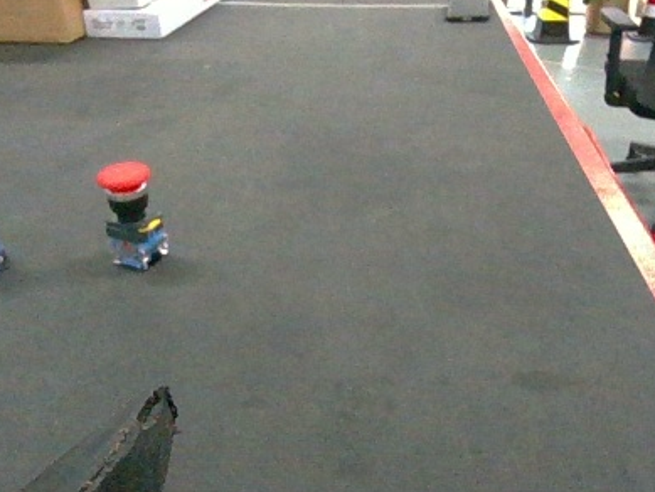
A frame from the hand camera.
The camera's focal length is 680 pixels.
1. Point (x=615, y=369) closer than 59 cm to the lens?
yes
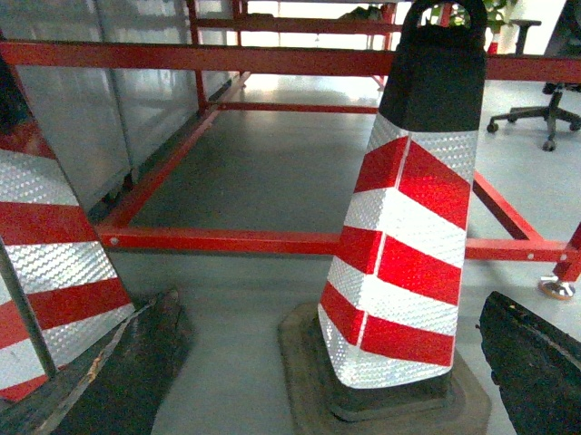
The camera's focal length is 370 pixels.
2. Point (x=381, y=149) closer than 20 cm to the lens?
no
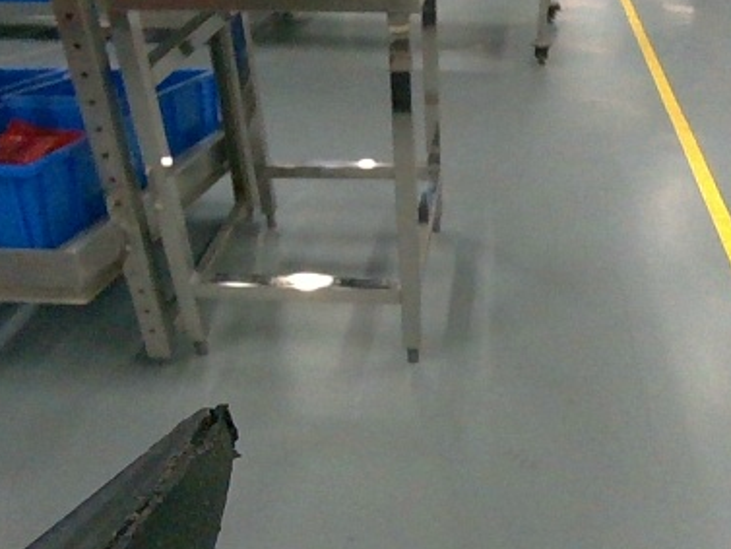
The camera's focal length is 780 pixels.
3. Point (x=111, y=515) closer than 20 cm to the lens?
yes
